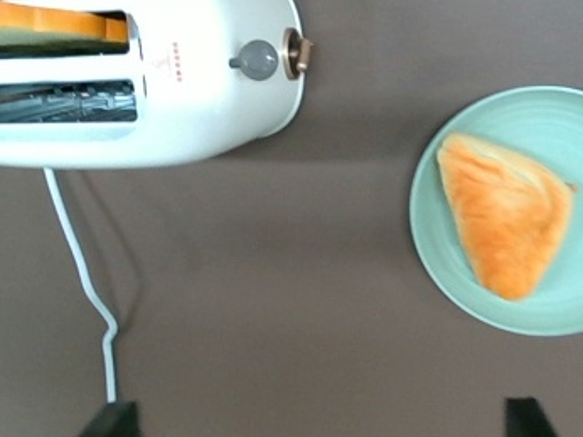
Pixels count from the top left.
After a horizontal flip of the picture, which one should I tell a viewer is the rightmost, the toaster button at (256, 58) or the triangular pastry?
The toaster button.
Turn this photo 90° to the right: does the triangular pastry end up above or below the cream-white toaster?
Below.
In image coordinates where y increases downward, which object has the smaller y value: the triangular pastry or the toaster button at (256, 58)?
The toaster button.
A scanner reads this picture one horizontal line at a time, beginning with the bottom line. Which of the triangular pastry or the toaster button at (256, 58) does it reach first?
The triangular pastry.
